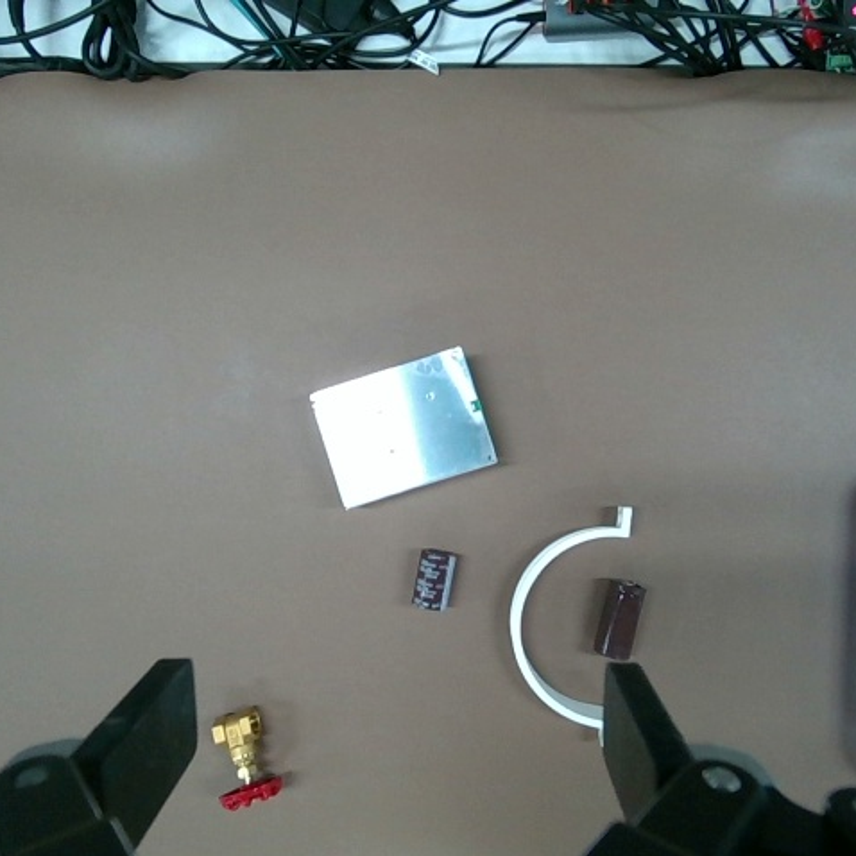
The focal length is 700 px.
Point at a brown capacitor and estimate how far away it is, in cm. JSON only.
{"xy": [622, 609], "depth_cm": 56.5}
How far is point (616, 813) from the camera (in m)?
0.590
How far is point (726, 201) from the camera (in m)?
0.591
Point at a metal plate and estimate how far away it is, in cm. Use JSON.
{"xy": [403, 428], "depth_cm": 56.3}
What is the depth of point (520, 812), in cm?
59.4
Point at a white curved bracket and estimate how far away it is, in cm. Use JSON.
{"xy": [582, 711], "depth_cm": 57.5}
